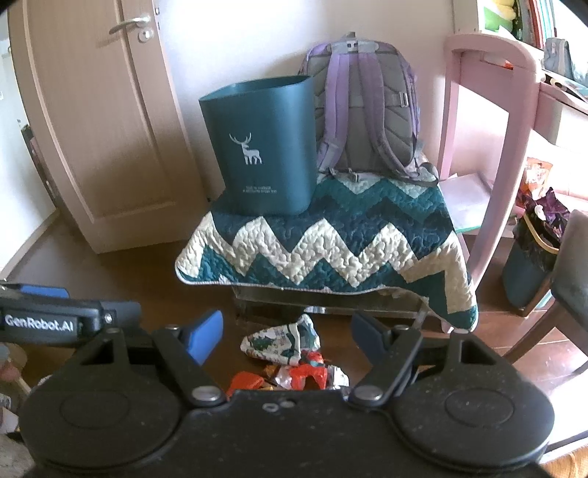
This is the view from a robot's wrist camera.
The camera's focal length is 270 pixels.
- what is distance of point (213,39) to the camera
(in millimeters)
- 699 mm
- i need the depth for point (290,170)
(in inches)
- 20.6 in
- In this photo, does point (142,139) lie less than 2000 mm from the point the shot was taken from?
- Yes
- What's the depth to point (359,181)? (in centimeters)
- 69.1 cm
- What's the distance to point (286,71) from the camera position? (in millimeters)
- 758 mm
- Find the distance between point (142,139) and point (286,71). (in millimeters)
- 583 mm
